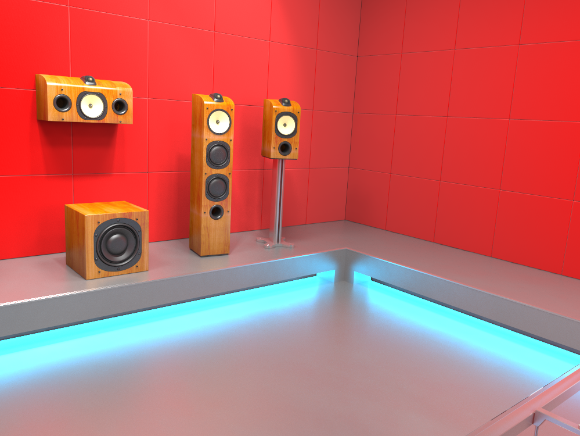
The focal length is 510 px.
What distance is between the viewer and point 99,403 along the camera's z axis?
2.08m

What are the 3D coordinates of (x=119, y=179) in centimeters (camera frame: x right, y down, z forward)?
(-114, -26, 343)

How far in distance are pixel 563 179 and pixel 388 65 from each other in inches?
68.6

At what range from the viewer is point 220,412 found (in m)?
2.07

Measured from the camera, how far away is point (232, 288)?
10.5 ft

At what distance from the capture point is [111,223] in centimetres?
282

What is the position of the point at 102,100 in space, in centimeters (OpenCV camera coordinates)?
(-111, -69, 304)

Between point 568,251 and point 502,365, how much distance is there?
3.89ft

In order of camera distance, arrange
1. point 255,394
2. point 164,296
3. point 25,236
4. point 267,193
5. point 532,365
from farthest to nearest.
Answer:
point 267,193
point 25,236
point 164,296
point 532,365
point 255,394

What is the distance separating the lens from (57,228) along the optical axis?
127 inches

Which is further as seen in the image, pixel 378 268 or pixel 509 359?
pixel 378 268

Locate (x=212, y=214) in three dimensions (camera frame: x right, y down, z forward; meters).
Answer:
(-0.51, -0.03, 3.42)

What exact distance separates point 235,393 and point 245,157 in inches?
87.1

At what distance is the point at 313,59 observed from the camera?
431 cm

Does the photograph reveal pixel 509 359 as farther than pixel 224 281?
No

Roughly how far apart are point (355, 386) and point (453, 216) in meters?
2.10

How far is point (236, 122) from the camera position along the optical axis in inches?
155

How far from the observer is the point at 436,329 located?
3031 mm

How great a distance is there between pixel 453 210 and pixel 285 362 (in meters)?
2.12

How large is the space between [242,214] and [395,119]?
153 centimetres

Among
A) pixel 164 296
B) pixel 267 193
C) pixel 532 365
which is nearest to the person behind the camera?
pixel 532 365

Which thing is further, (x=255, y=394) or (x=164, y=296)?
(x=164, y=296)

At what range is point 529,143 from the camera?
3.52m
